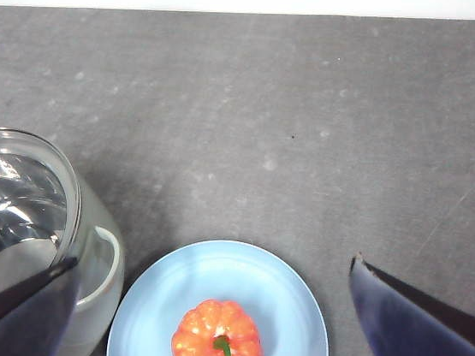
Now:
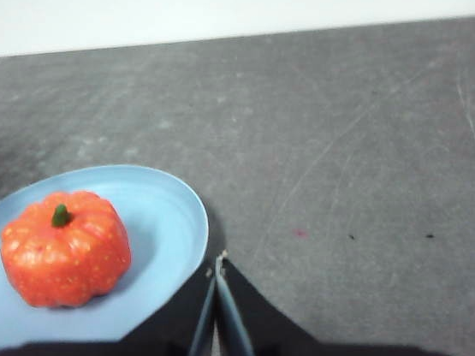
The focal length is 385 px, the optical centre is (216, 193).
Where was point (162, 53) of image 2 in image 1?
[256, 35]
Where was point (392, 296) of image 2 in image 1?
out of view
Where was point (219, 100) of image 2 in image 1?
[322, 135]
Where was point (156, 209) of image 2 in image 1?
[273, 290]
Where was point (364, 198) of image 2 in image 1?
hidden
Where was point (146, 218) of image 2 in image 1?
[265, 299]
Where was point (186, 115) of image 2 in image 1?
[289, 153]
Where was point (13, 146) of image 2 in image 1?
[129, 171]
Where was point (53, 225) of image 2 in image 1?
[214, 348]
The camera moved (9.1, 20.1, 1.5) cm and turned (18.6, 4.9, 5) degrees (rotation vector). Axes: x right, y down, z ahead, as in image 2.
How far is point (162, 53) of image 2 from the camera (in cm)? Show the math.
In image 1: (256, 35)
Lens distortion: small
With the camera's turn undone = (256, 35) rotated by (-18.6, -4.9, -5) degrees = (213, 167)
Shift in y = 167 − 53 = 114 px
Pixels from centre = 167 − 193 = -26 px
Depth = (focal length × move down − pixels from centre × move ahead) ÷ shift = (385 × 20.1 − (-26) × 1.5) ÷ 114 = (7738.5 − (-39)) ÷ 114 = 7777.5 ÷ 114 = 68.2 cm
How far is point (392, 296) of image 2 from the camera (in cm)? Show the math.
In image 1: out of view, so can't triangulate
Depth ≈ 24.1 cm
